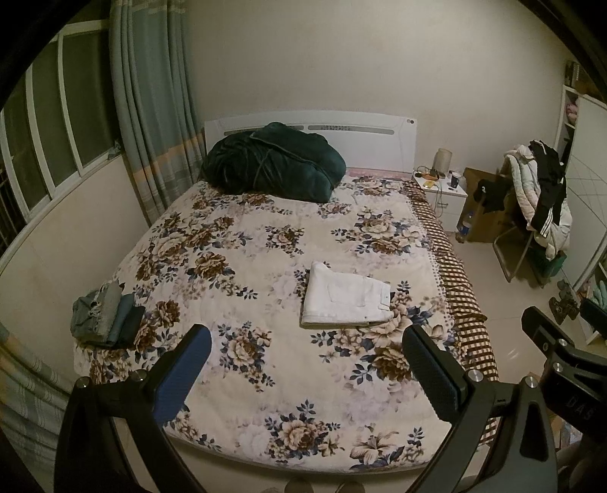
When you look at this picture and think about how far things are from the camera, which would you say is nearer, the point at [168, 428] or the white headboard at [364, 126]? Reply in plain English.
The point at [168, 428] is closer.
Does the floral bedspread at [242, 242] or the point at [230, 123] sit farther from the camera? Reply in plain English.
My answer is the point at [230, 123].
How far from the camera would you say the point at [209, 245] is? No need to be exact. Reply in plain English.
Somewhere near 102 centimetres.
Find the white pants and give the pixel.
[343, 299]
